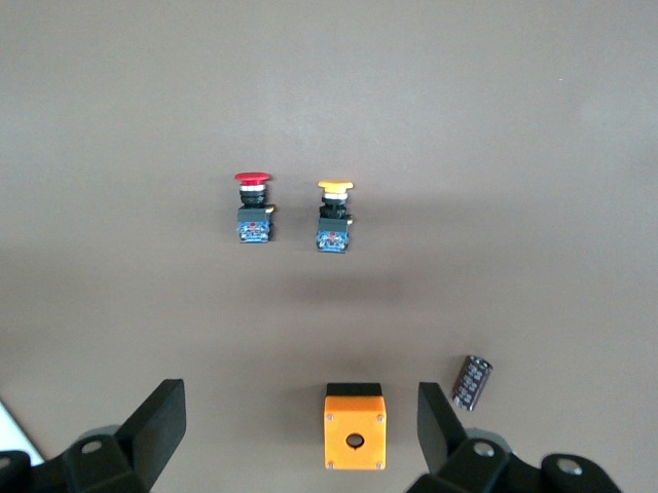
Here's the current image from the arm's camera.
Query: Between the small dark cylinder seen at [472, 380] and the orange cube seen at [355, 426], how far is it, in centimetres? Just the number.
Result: 15.4
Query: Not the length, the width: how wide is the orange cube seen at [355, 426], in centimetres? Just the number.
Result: 7.4
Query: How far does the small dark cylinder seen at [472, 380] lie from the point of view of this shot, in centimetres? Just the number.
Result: 48.6
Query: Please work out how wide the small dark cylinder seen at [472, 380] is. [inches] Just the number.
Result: 1.3
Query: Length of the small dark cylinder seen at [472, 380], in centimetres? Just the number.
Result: 6.6
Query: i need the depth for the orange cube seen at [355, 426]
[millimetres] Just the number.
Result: 463
